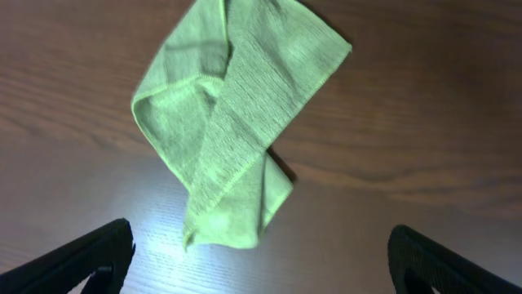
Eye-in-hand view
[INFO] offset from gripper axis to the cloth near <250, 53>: left: 0.010 m, up: 0.045 m
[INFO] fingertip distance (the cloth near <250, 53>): 0.218 m
